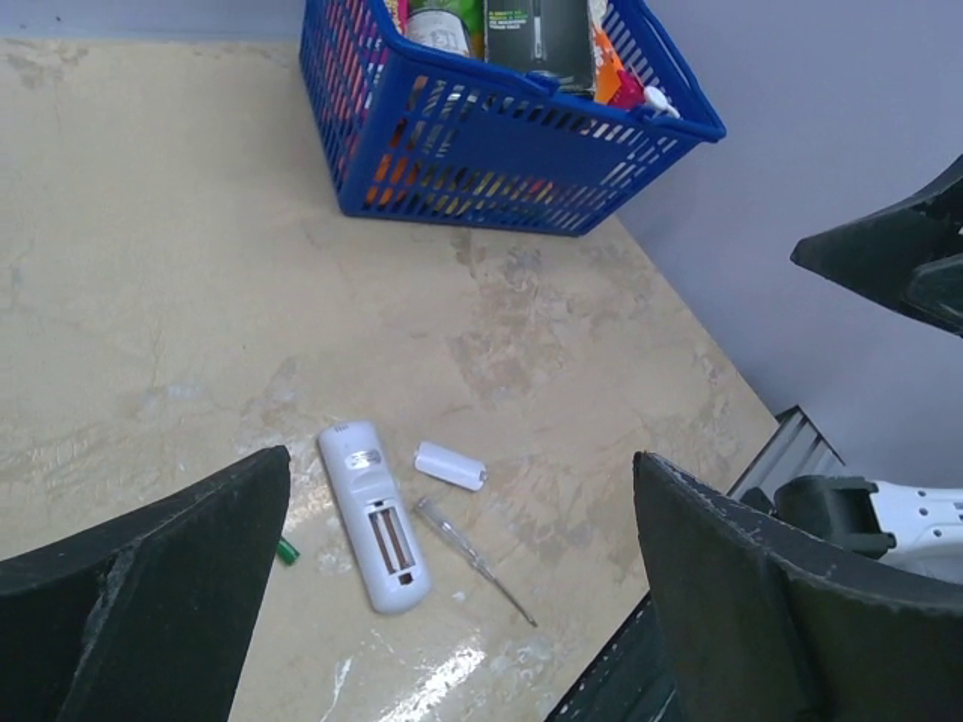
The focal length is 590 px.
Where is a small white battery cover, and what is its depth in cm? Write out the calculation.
Location: (440, 462)
Edge pixels: (416, 453), (484, 480)
Size in the image = √((484 - 416)² + (480 - 453)²) = 73 px
Real size ≈ 6.2 cm
Depth = focal length · real size / size in the image = 590 · 6.2 / 73 = 50.1 cm
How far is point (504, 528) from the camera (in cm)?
49.2
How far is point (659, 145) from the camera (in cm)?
60.1
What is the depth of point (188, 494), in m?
0.108
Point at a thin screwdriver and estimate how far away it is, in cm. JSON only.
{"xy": [426, 507], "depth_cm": 46.5}
